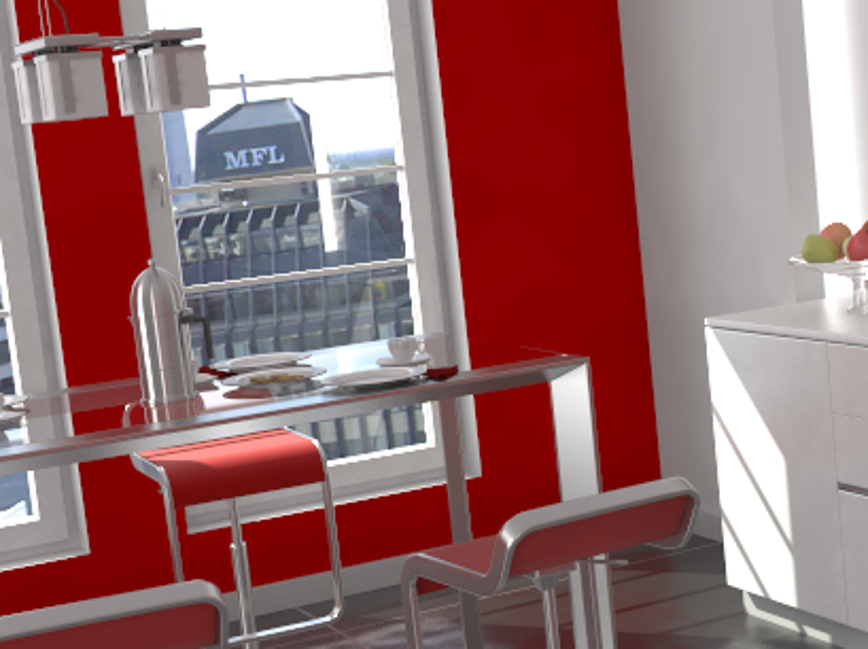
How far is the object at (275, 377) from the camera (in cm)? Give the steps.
Edge pixels: (226, 381), (324, 371)
Real size ~ 20.4 cm
Size in the image = sqrt((324 - 226)**2 + (381 - 371)**2) = 99 px
Focal length ~ 1880 px
Distance = focal length * real size / size in the image = 1880 * 20.4 / 99 = 387.4 cm
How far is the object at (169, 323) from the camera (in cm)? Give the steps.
Edge pixels: (150, 261), (171, 402)
Real size ~ 28.9 cm
Size in the image = sqrt((171 - 150)**2 + (402 - 261)**2) = 143 px
Distance = focal length * real size / size in the image = 1880 * 28.9 / 143 = 379.9 cm
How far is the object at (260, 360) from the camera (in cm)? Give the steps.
Edge pixels: (210, 366), (309, 356)
Real size ~ 22.2 cm
Size in the image = sqrt((309 - 210)**2 + (366 - 356)**2) = 100 px
Distance = focal length * real size / size in the image = 1880 * 22.2 / 100 = 417.4 cm
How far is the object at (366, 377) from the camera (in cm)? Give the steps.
Edge pixels: (320, 384), (425, 373)
Real size ~ 21.2 cm
Size in the image = sqrt((425 - 320)**2 + (384 - 373)**2) = 106 px
Distance = focal length * real size / size in the image = 1880 * 21.2 / 106 = 376.0 cm
